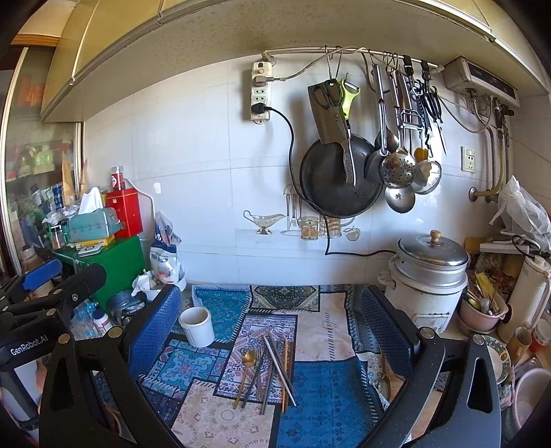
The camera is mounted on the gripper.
Is the utensils seen at (269, 376) farther from the camera than the black wok seen at (339, 179)?
Answer: No.
Is the steel lid seen at (425, 248) farther from the camera than the point at (255, 325)?
Answer: No.
Is the point at (338, 376) farther from the camera than the cup seen at (196, 325)?
Answer: No.
Is the point at (395, 146) farther from the camera than the point at (177, 176)?
Answer: No.
Is the point at (258, 332) farther from the camera than the point at (266, 279)?
Answer: No.
